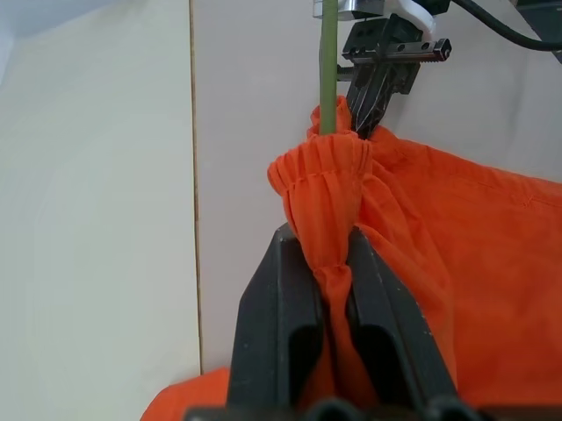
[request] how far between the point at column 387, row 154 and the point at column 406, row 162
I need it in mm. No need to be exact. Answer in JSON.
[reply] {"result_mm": 17}
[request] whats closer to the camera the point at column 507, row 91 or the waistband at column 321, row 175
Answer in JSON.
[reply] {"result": "waistband at column 321, row 175"}
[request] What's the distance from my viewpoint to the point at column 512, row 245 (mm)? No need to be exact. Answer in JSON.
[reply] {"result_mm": 241}
